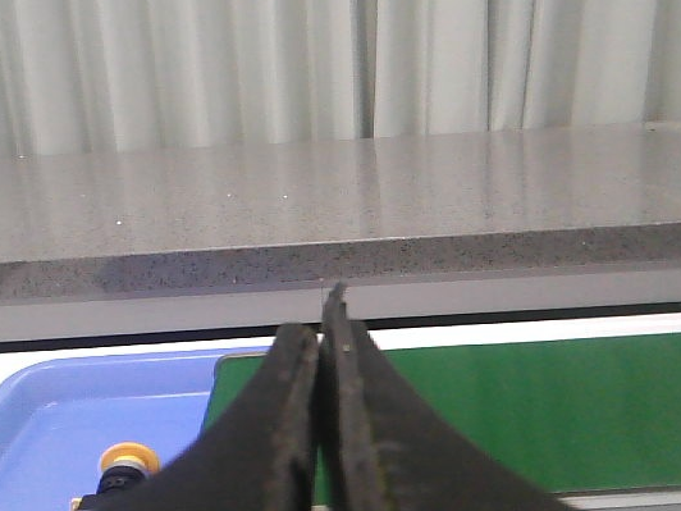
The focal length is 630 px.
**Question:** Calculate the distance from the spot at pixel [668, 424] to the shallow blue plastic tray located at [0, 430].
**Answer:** 43.1 centimeters.

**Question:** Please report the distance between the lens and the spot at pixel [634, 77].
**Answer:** 106.7 centimeters.

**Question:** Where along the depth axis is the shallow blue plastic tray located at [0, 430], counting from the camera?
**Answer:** 45.3 centimeters.

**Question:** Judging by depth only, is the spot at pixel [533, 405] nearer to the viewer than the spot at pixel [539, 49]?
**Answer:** Yes.

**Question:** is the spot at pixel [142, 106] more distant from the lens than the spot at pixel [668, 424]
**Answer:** Yes.

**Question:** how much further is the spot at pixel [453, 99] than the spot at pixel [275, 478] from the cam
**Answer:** 97.7 centimeters.

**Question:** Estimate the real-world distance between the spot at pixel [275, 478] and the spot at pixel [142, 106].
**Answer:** 108.1 centimeters.

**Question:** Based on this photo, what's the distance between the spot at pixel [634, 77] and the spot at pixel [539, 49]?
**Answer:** 17.2 centimeters.

